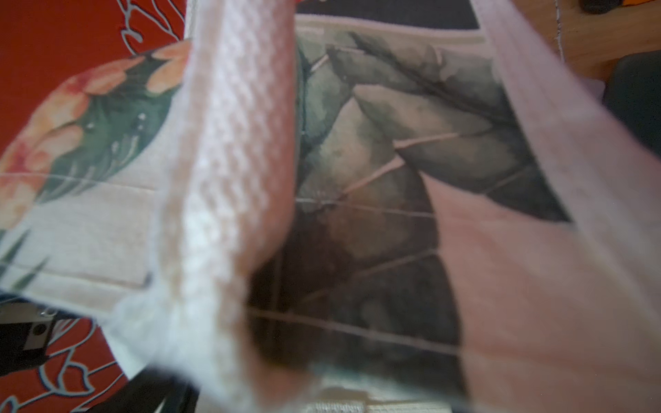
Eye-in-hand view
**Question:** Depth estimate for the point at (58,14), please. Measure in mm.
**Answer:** 364 mm from the camera.

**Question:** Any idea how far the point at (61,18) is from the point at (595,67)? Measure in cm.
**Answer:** ~68.4 cm

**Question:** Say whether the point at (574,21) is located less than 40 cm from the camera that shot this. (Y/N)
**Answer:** Y.

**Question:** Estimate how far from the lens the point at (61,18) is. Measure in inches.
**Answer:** Roughly 14.4 in.

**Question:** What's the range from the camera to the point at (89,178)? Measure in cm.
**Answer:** Maybe 8.1 cm.

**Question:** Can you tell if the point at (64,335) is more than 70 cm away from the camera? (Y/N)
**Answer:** N.

